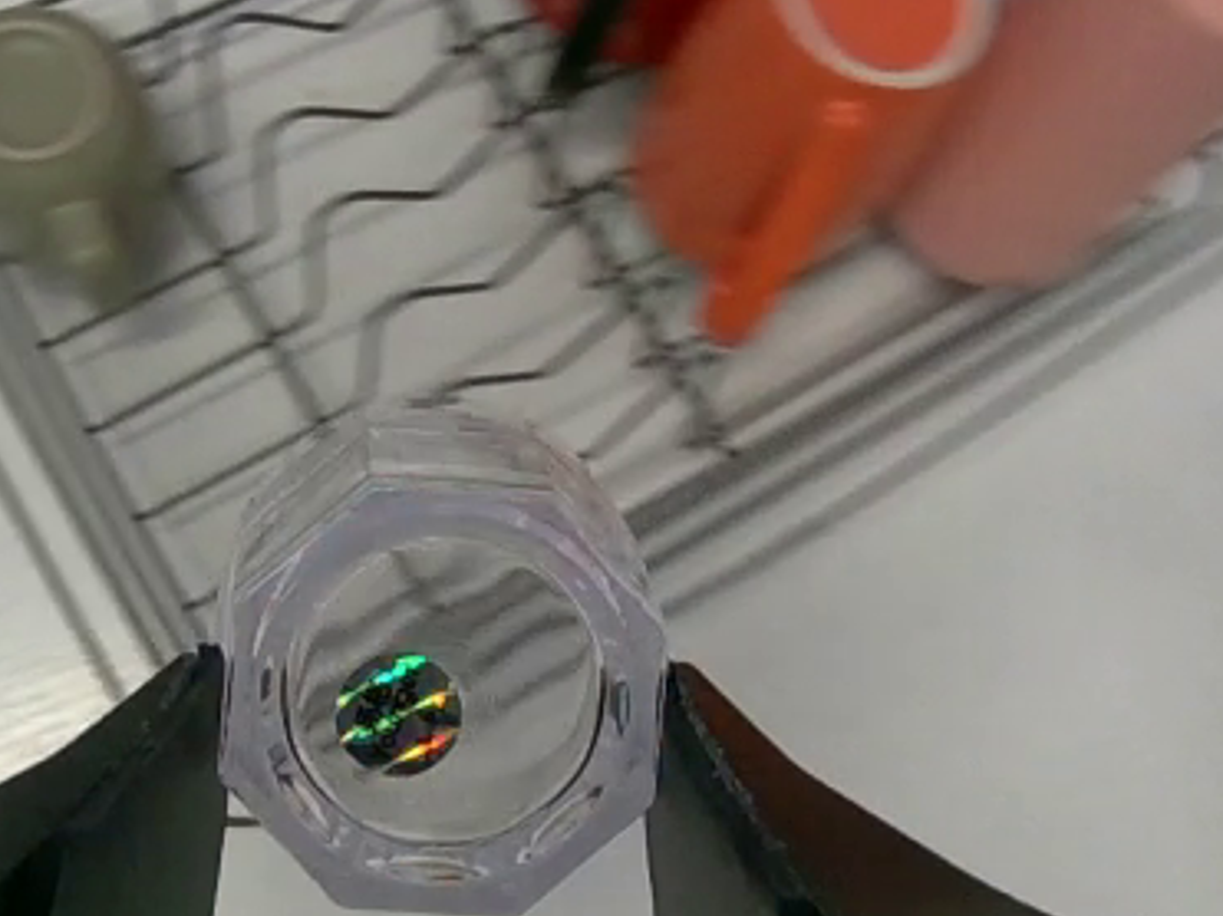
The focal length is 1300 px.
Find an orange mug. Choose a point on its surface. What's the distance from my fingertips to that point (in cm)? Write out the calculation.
Where the fingertips would meet: at (441, 686), depth: about 14.9 cm
Orange mug: at (809, 87), depth: about 33.2 cm
Ahead = object depth - fingertip depth = 33.2 - 14.9 = 18.3 cm
Right of the fingertips: about 8.7 cm
Down from the fingertips: about -13.3 cm
Total distance = sqrt(ahead^2 + right^2 + down^2) = sqrt(18.3^2 + 8.7^2 + (-13.3)^2) = 24.2 cm
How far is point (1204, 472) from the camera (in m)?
0.469
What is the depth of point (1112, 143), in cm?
36.0
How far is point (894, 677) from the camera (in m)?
0.437
